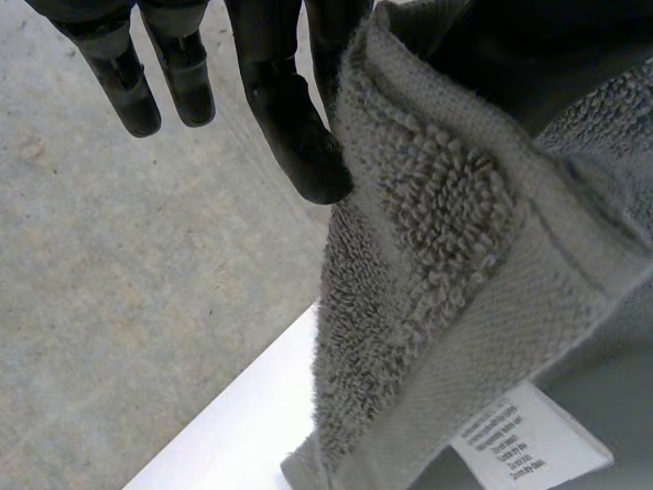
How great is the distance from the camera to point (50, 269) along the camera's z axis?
54.3 centimetres

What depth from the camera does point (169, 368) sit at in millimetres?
603

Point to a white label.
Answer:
[522, 447]

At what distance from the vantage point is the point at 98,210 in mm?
574

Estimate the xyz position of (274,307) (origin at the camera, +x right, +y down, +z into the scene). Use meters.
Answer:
(-0.082, 0.099, 0.683)

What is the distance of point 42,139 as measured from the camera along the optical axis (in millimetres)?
548

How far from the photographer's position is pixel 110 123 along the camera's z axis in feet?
1.928

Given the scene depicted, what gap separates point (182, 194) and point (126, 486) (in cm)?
40.1

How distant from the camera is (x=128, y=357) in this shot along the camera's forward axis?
57.9 centimetres

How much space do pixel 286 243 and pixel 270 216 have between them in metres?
0.052

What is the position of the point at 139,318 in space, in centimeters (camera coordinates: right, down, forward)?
(-25.6, 10.1, 58.9)

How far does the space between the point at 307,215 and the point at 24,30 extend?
1.493 feet

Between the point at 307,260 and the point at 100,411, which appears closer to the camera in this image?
the point at 100,411

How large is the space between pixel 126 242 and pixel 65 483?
0.313 metres

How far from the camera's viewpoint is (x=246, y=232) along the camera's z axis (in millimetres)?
670

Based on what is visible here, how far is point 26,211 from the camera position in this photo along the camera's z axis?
21.06 inches

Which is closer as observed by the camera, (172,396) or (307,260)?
(172,396)
